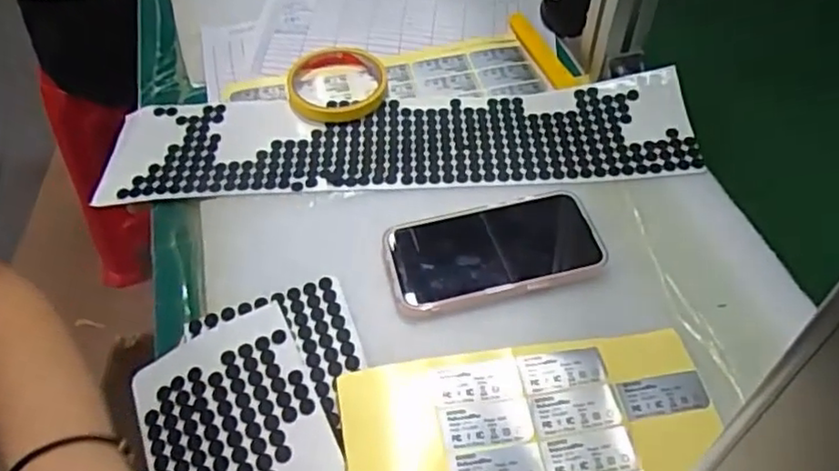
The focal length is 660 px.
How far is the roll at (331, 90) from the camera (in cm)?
58.9
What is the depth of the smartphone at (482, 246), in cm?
47.2
